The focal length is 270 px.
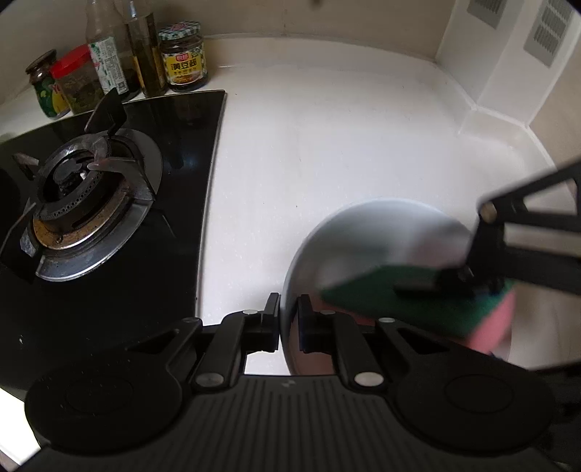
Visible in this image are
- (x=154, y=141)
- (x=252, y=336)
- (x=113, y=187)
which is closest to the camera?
(x=252, y=336)

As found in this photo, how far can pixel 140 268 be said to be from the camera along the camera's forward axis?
205 millimetres

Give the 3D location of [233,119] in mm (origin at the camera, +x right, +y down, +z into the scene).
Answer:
(-71, -145, 309)

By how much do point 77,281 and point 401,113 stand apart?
0.45 m

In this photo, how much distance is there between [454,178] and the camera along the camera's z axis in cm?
29.5

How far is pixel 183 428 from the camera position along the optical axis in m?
0.04

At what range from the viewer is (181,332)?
0.09 metres

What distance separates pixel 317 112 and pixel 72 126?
37.8 cm

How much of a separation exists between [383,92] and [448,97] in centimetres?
11.7

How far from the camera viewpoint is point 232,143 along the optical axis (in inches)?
11.33

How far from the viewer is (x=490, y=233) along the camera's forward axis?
8.1cm

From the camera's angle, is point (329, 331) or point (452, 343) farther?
point (329, 331)

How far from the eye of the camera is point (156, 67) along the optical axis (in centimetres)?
29.3

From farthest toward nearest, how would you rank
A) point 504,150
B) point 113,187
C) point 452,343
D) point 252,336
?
point 504,150, point 113,187, point 252,336, point 452,343

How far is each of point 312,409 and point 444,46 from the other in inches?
21.19

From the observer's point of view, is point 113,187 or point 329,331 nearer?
point 329,331

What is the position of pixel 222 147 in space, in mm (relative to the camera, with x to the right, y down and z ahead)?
(-76, -100, 284)

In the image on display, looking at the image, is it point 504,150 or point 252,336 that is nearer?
point 252,336

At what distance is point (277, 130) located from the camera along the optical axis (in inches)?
11.94

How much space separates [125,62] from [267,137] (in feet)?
0.84

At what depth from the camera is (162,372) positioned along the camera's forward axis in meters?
0.06

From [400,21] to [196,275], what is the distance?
0.47 meters

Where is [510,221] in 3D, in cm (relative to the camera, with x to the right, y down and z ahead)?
(7.6, -0.6, 7.2)
